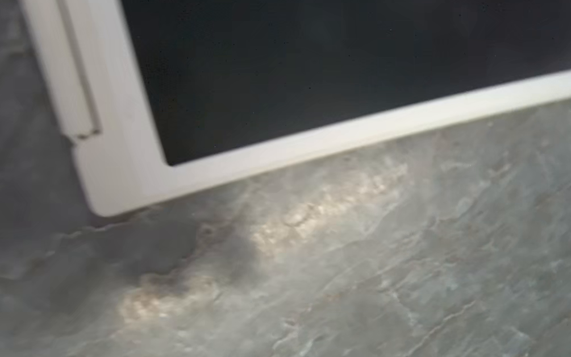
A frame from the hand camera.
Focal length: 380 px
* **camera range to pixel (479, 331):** 17 centimeters
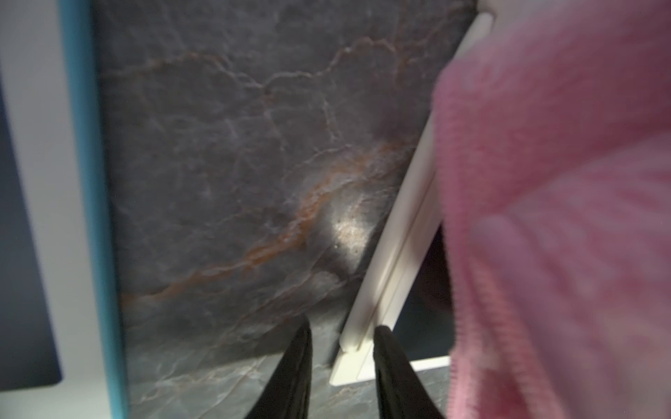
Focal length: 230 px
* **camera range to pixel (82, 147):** 5 centimeters
